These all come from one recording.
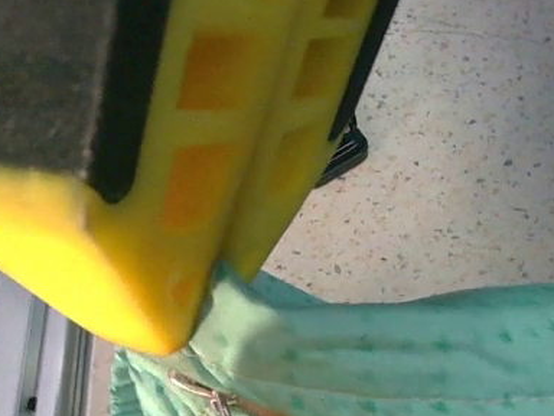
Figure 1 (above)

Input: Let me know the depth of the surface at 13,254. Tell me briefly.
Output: 5.2 centimetres.
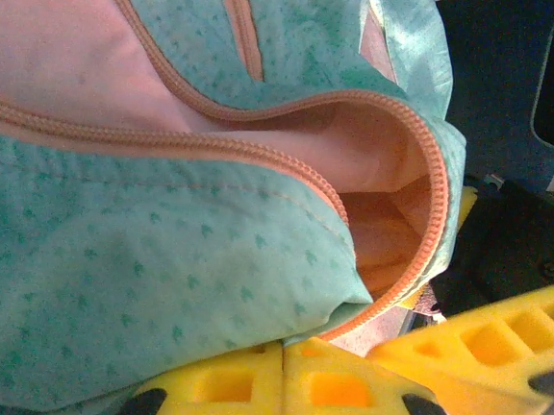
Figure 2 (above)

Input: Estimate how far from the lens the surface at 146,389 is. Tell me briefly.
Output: Around 6.4 centimetres.
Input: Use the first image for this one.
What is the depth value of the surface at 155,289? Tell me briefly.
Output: The depth is 6.0 centimetres.
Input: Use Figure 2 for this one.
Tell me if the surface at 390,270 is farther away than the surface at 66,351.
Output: yes
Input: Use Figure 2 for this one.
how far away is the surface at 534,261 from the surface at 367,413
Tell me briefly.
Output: About 10.9 centimetres apart.
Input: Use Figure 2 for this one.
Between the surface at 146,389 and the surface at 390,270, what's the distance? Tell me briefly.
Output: 9.1 centimetres
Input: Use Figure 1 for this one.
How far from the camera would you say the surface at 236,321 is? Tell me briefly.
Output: It's 8.3 centimetres away.
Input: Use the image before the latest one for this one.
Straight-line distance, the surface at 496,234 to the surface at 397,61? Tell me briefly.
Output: My estimate is 11.1 centimetres.
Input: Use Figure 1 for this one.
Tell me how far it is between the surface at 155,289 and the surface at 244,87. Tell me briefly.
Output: Estimated: 2.3 centimetres.
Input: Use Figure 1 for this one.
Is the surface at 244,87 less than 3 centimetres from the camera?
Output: no
